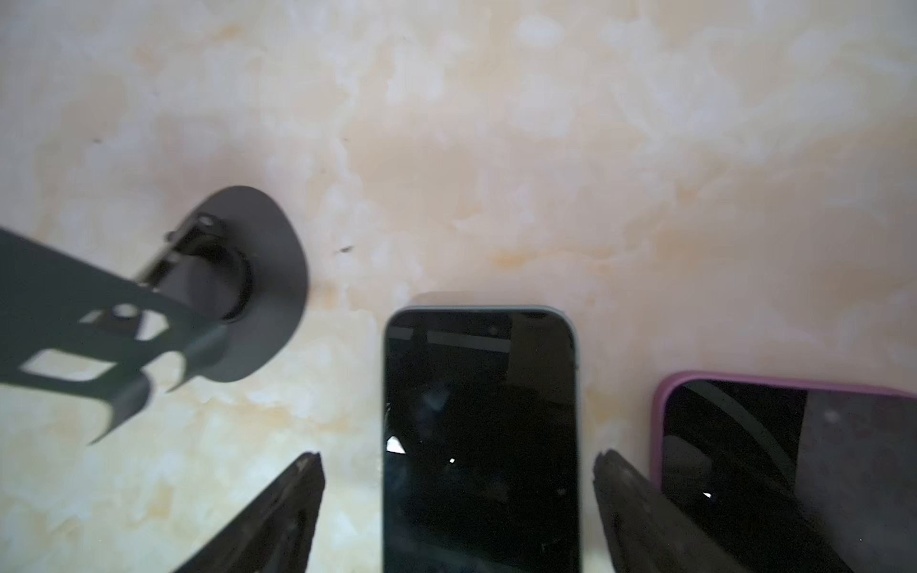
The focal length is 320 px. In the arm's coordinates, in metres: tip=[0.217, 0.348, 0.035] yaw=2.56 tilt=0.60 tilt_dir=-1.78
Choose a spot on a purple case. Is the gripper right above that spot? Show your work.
Purple case: at (744, 446)
Where the gripper would land: (470, 446)
Error right in the picture ≈ 0.082 m
Error up in the picture ≈ 0.008 m
Picture right, in the arm's axes = (cos(yaw), sin(yaw)) = (cos(2.56), sin(2.56)) = (-0.836, 0.549)
Picture up, in the arm's axes = (-sin(yaw), cos(yaw)) = (-0.549, -0.836)
Move = error right × picture right + error up × picture up = 0.082 × (-0.836, 0.549) + 0.008 × (-0.549, -0.836) = (-0.073, 0.038) m
New position = tip + move = (0.217, 0.348) + (-0.073, 0.038) = (0.144, 0.386) m
Length of the move = √((-0.073)² + 0.038²) = 0.082 m
Lined up (within 0.02 m)? 0.082 ≥ 0.02, so no
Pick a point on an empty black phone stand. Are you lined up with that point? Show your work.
Empty black phone stand: at (238, 288)
Where the gripper would land: (470, 446)
Error right in the picture ≈ -0.107 m
Error up in the picture ≈ 0.054 m
Picture right, in the arm's axes = (cos(yaw), sin(yaw)) = (cos(2.56), sin(2.56)) = (-0.836, 0.549)
Picture up, in the arm's axes = (-sin(yaw), cos(yaw)) = (-0.549, -0.836)
Move = error right × picture right + error up × picture up = -0.107 × (-0.836, 0.549) + 0.054 × (-0.549, -0.836) = (0.060, -0.104) m
New position = tip + move = (0.217, 0.348) + (0.060, -0.104) = (0.277, 0.244) m
Length of the move = √(0.060² + (-0.104)²) = 0.120 m
Lined up (within 0.02 m)? 0.120 ≥ 0.02, so no
